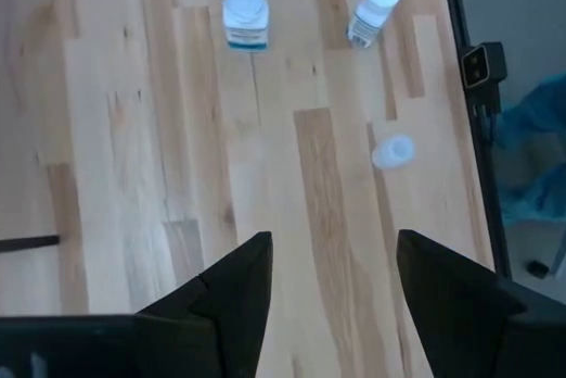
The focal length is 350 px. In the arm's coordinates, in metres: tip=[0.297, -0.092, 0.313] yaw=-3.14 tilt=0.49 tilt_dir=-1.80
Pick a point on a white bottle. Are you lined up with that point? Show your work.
White bottle: at (375, 8)
Spot straight below the gripper: (280, 235)
Offset right in the picture ≈ 0.097 m
Offset up in the picture ≈ 0.247 m
Picture right, in the arm's axes = (cos(yaw), sin(yaw)) = (cos(-3.14), sin(-3.14)) = (-1.000, -0.002)
Picture up, in the arm's axes = (-sin(yaw), cos(yaw)) = (0.002, -1.000)
Move = offset right × picture right + offset up × picture up = 0.097 × (-1.000, -0.002) + 0.247 × (0.002, -1.000) = (-0.097, -0.247) m
Target = tip + move = (0.297, -0.092) + (-0.097, -0.247) = (0.200, -0.339) m
Distance to move = √((-0.097)² + (-0.247)²) = 0.265 m
Lined up (within 0.02 m)? 0.265 ≥ 0.02, so no
